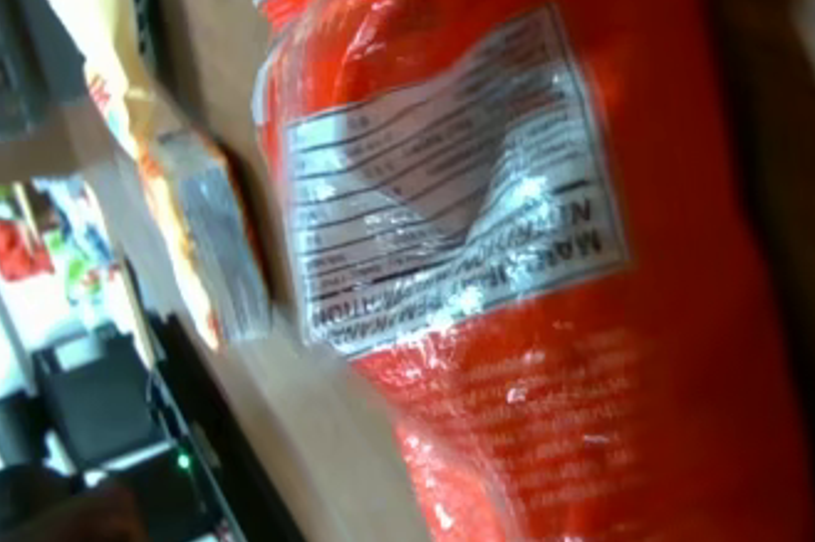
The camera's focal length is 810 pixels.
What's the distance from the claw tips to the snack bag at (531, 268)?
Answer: 35 millimeters
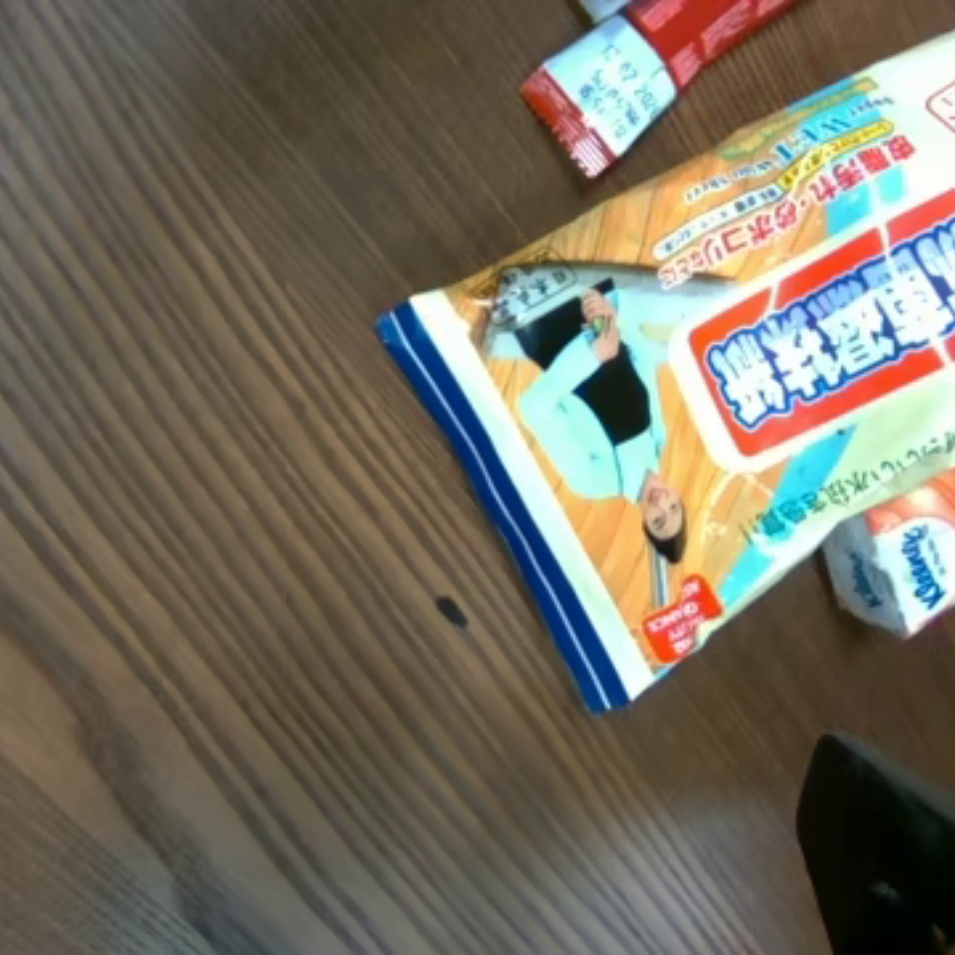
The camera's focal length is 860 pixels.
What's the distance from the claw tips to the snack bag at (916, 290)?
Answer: 219 millimeters
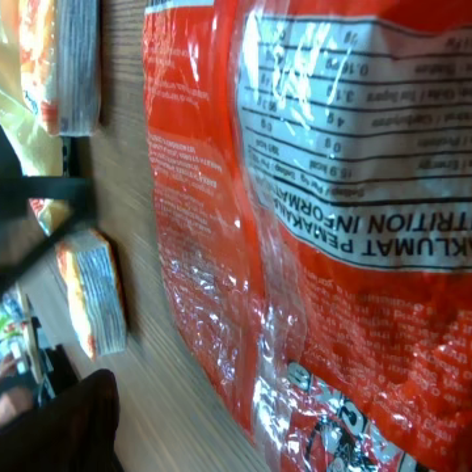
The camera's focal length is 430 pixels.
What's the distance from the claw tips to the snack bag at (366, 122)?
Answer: 65 millimeters
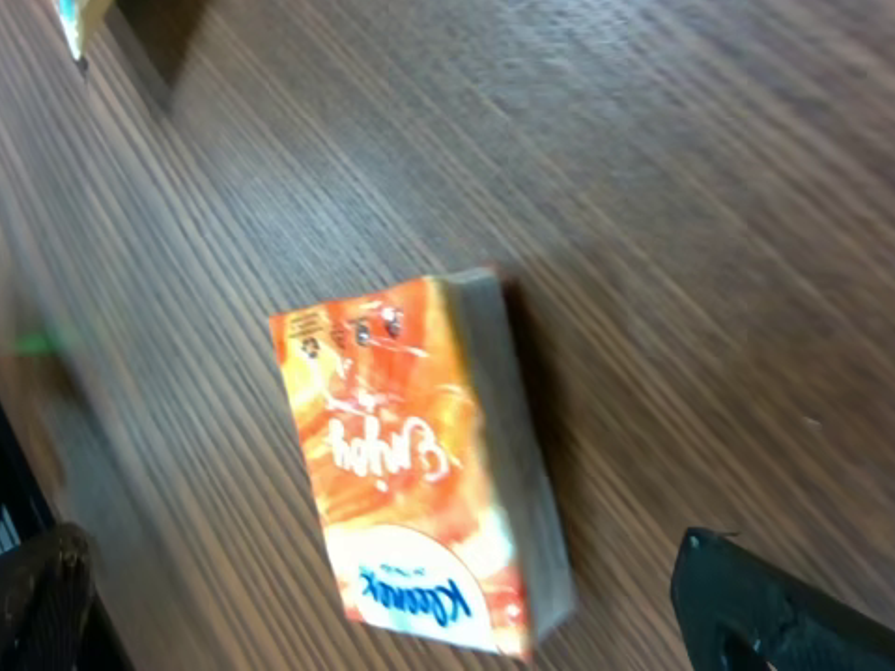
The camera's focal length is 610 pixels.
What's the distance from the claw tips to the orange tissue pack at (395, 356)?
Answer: 37 millimeters
